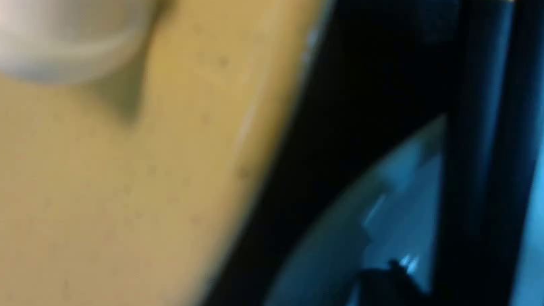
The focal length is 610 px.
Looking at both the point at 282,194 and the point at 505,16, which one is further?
the point at 282,194

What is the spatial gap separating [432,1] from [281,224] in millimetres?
56

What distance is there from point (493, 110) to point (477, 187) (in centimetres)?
1.2

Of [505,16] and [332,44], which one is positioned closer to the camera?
[505,16]

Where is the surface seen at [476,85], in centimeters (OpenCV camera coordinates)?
(3.1, -1.0, 9.5)

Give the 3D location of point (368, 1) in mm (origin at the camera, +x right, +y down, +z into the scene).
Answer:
(19, -30, 123)

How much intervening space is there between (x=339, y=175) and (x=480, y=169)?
0.129 ft

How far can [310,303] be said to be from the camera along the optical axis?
114 mm

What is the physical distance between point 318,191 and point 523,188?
45 mm

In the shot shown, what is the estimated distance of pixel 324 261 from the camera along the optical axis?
11.2 cm

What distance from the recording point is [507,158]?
0.10 m

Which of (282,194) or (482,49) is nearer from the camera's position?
(482,49)

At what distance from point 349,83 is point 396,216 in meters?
0.03

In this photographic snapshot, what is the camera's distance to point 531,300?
0.443 feet

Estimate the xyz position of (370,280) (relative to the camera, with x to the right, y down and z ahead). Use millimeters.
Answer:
(17, 22, 106)

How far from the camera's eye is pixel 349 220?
11.1cm

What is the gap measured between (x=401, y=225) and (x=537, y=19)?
0.141ft

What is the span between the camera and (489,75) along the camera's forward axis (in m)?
0.09

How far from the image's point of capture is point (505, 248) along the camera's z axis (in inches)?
3.99

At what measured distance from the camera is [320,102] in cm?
12.7

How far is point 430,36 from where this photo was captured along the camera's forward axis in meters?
0.12
